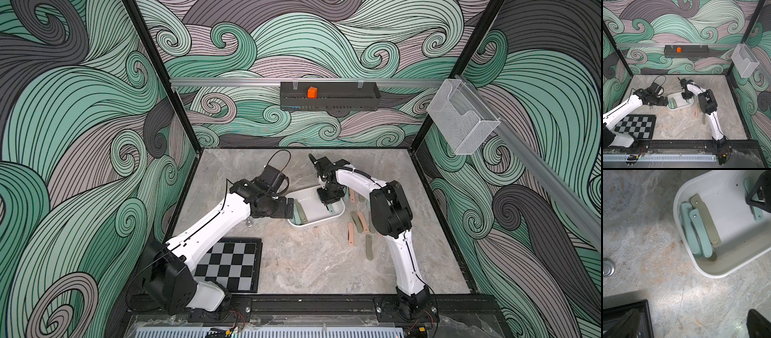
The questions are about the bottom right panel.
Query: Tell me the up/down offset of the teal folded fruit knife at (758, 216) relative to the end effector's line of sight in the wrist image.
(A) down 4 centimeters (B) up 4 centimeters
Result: (B)
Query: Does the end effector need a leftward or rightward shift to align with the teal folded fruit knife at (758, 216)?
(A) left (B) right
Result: (B)
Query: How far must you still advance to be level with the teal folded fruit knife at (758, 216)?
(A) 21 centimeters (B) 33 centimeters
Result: (A)
